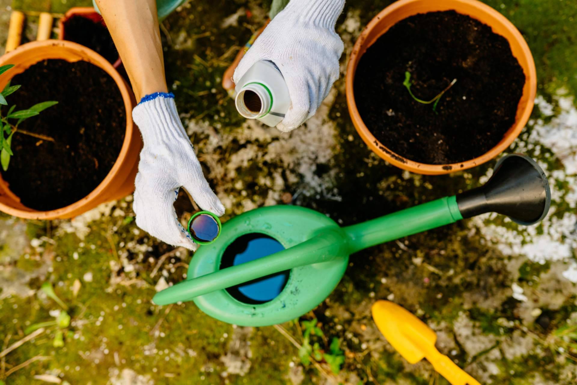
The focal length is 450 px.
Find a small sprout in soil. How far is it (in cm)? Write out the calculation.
Position in the image: (317, 348)
Endpoints: (302, 321), (340, 370)
Size in the image = √((340 − 302)² + (370 − 321)²) = 62 px
Actual size ≈ 9.3 cm
Distance = focal length × actual size ÷ size in the image = 450 × 9.3 ÷ 62 = 67.5 cm
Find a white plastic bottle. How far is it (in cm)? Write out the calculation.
Position in the image: (262, 94)
Endpoints: (258, 62), (267, 125)
Size in the image = √((267 − 258)² + (125 − 62)²) = 64 px
Actual size ≈ 6.6 cm
Distance = focal length × actual size ÷ size in the image = 450 × 6.6 ÷ 64 = 46.4 cm
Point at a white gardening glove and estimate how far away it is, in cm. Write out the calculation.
Position in the image: (166, 172)
Endpoints: (156, 93), (177, 245)
Size in the image = √((177 − 156)² + (245 − 93)²) = 153 px
Actual size ≈ 17.6 cm
Distance = focal length × actual size ÷ size in the image = 450 × 17.6 ÷ 153 = 51.8 cm
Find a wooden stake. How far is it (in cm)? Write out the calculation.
Position in the image: (15, 30)
Endpoints: (9, 51), (19, 11)
Size in the image = √((19 − 9)² + (51 − 11)²) = 41 px
Actual size ≈ 6.6 cm
Distance = focal length × actual size ÷ size in the image = 450 × 6.6 ÷ 41 = 72.4 cm
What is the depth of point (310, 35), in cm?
50.3
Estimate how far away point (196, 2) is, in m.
0.726
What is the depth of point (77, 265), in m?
0.717
